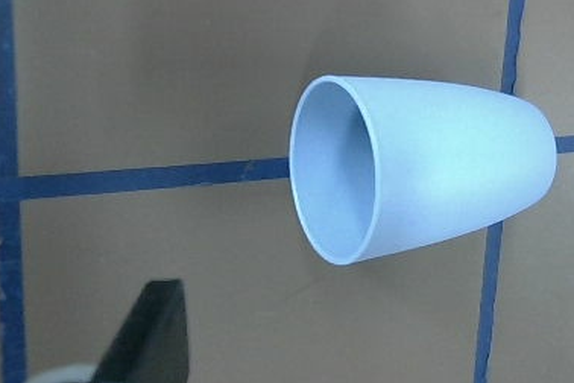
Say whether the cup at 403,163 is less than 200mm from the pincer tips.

yes

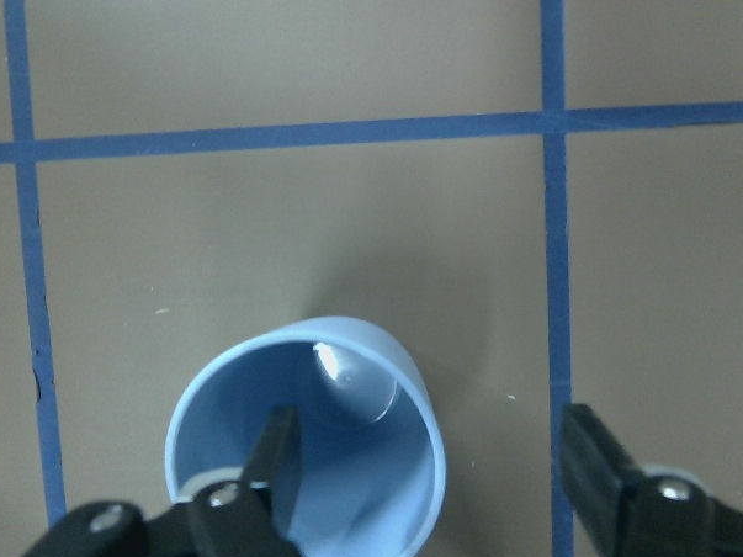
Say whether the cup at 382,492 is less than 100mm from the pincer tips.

yes

